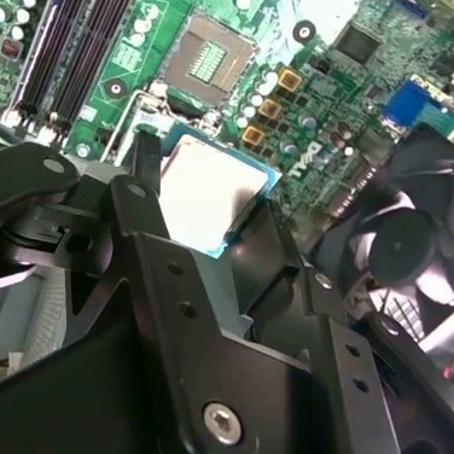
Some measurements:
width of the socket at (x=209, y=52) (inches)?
1.5 inches
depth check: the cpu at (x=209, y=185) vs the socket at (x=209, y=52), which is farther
the socket
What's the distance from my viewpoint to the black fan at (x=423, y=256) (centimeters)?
19.7 centimeters
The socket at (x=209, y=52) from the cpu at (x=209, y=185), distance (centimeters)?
13.4 centimeters
